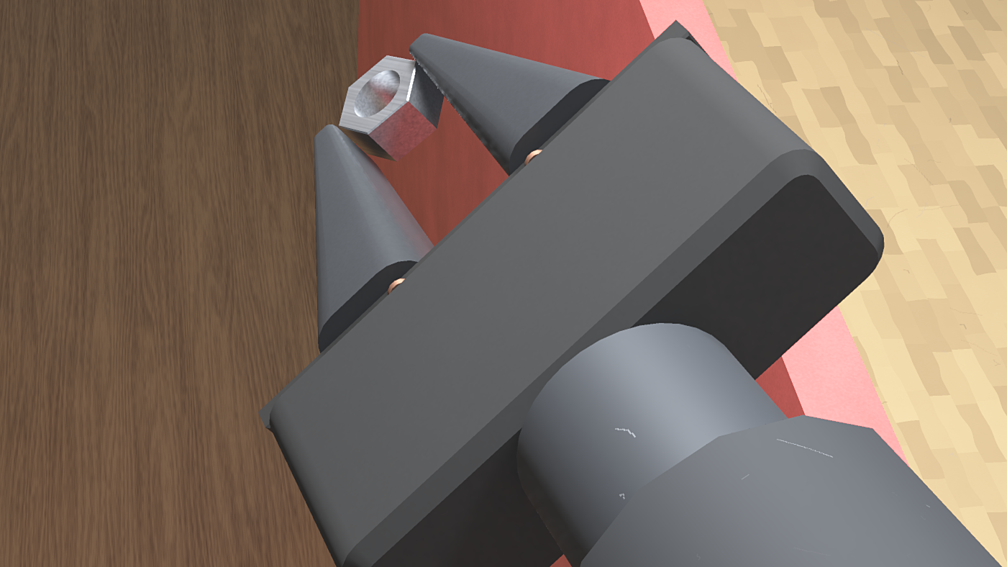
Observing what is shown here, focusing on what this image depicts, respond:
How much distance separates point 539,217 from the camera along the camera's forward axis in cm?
31.3

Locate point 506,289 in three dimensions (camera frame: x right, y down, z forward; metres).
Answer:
(0.001, 0.001, 0.308)

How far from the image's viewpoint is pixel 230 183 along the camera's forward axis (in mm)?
1987

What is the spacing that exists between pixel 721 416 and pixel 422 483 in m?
0.054

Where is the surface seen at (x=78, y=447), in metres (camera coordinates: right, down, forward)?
(-0.391, 0.151, 1.682)

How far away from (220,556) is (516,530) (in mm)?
1334

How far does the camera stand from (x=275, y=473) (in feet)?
5.497

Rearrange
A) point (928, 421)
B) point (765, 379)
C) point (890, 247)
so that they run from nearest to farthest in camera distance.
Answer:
point (765, 379) < point (928, 421) < point (890, 247)

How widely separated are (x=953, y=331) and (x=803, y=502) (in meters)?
0.588

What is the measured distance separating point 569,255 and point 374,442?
4.5 cm

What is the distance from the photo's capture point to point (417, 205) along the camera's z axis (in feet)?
3.715

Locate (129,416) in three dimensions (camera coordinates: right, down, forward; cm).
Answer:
(-35.1, 12.5, 171.5)

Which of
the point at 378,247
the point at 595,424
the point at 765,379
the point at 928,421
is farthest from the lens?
the point at 928,421

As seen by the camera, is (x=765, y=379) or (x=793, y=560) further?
(x=765, y=379)

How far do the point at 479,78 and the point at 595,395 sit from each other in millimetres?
99

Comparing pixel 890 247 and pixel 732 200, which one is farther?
pixel 890 247

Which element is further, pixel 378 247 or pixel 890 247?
pixel 890 247

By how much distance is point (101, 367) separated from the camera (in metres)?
1.762

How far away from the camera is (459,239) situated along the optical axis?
32.3 cm

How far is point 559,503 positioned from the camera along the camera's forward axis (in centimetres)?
27.5

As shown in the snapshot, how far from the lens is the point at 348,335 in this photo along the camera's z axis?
327 mm

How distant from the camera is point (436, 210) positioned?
41.38 inches
